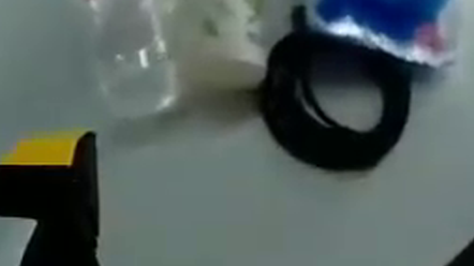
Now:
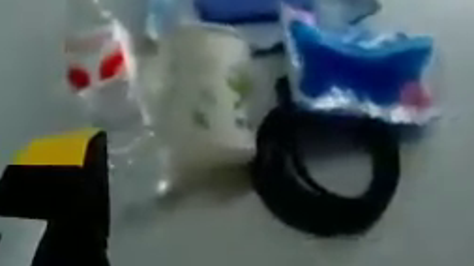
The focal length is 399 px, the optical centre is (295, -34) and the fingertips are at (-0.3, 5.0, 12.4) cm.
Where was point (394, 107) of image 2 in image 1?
[408, 46]
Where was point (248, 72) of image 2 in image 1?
out of view
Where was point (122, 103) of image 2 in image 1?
[135, 13]
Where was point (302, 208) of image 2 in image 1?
[309, 139]
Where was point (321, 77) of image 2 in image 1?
[338, 3]
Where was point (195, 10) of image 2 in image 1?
out of view
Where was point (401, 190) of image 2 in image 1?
[411, 127]
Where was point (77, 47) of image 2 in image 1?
out of view
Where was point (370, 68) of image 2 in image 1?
[387, 3]
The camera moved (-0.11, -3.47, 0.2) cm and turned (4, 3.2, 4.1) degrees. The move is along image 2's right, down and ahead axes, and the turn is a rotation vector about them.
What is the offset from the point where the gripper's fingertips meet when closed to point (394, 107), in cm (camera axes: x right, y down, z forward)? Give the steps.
In image 1: (408, 46)
Lens distortion: too large to triangulate
Depth ≈ 28.6 cm
Right of the camera ≈ 7.6 cm
Down from the camera ≈ 10.8 cm
Offset = (right, down, depth) − fingertips = (7.6, 10.8, 28.6) − (-0.3, 5.0, 12.4) = (7.9, 5.8, 16.2) cm
Between the fingers? no
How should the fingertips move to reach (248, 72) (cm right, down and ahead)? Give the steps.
In image 1: out of view, so can't triangulate
Depth ≈ 25.8 cm
Right of the camera ≈ -3.1 cm
Down from the camera ≈ 7.0 cm
Offset = (right, down, depth) − fingertips = (-3.1, 7.0, 25.8) − (-0.3, 5.0, 12.4) = (-2.8, 2.0, 13.4) cm
Between the fingers? no
